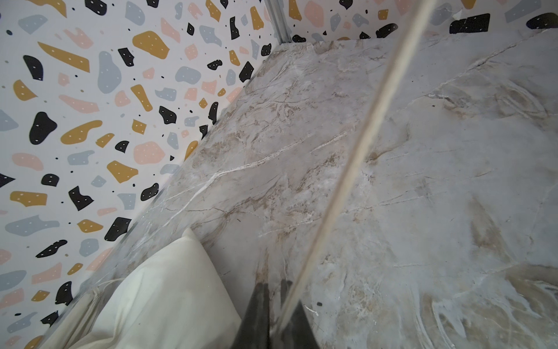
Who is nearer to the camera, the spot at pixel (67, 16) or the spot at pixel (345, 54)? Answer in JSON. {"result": "spot at pixel (67, 16)"}
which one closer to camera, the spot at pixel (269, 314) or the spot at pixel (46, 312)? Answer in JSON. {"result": "spot at pixel (269, 314)"}
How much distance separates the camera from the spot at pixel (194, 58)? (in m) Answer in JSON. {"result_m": 0.451}
